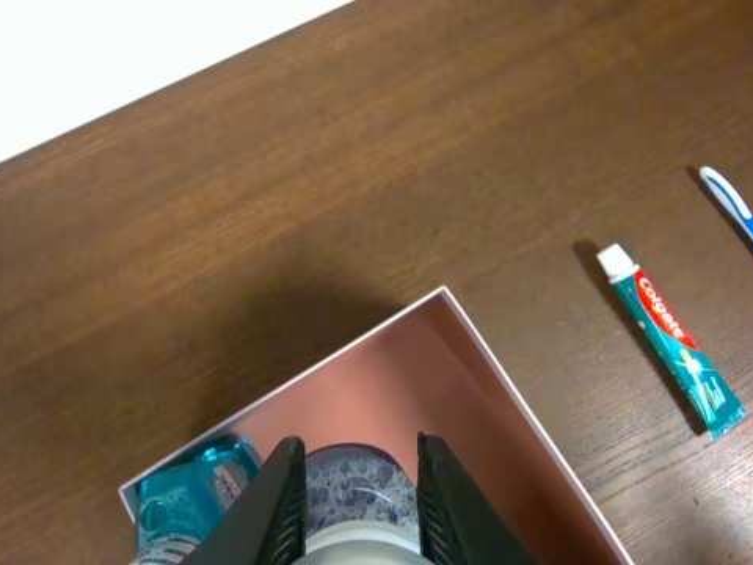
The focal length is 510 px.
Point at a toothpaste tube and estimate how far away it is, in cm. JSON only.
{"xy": [720, 410], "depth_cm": 34.0}
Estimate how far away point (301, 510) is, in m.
0.083
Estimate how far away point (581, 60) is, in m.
0.406
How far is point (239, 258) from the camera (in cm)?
36.5
